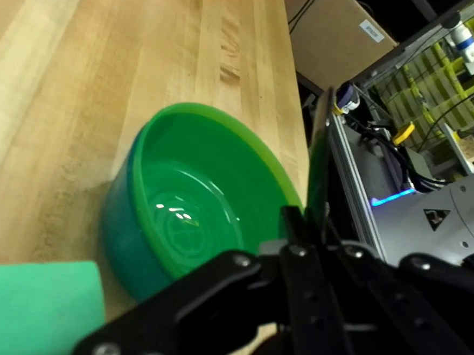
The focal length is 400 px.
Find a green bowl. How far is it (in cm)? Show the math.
Location: (201, 191)
Edge pixels: (101, 234), (269, 151)
Size in pixels = √((269 − 101)² + (234 − 151)²) = 187 px
Real size ≈ 11.4 cm
Distance from the camera = focal length × real size / size in pixels = 400 × 11.4 / 187 = 24.4 cm
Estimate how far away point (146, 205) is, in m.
0.170
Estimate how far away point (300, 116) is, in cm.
46.6
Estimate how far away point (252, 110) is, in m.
0.393
